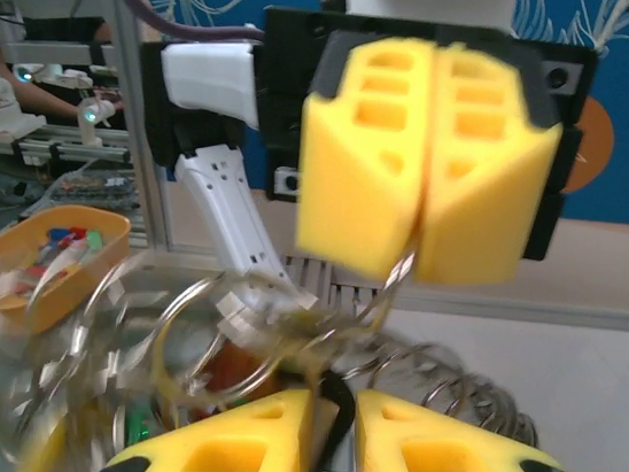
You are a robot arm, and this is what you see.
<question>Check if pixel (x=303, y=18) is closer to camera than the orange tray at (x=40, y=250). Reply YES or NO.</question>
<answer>YES.</answer>
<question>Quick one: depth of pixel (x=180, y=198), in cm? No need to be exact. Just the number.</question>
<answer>74</answer>
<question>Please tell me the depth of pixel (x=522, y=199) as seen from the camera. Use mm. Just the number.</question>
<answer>81</answer>
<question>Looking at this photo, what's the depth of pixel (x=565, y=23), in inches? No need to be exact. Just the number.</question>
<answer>22</answer>
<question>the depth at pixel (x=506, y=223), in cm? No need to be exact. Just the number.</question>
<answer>8</answer>
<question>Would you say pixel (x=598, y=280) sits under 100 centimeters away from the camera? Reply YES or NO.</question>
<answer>YES.</answer>
